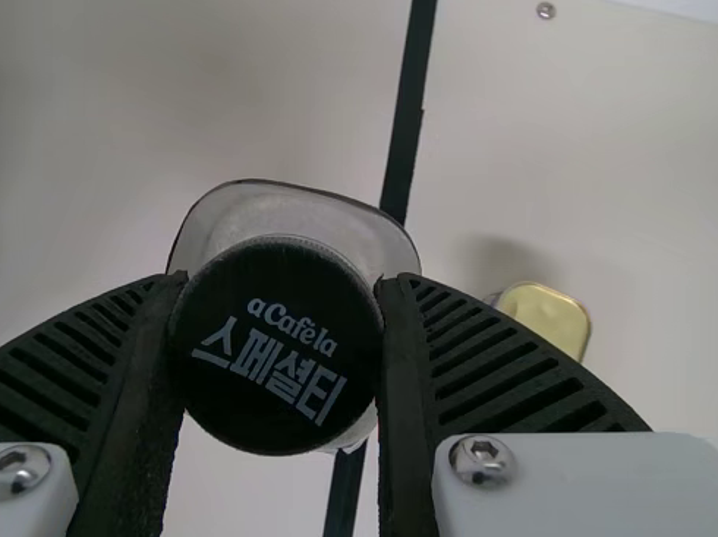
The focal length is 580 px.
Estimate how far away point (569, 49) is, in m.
0.411
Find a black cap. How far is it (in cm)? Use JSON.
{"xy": [276, 325], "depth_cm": 9.9}
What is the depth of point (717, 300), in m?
0.388
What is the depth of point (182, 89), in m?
0.385
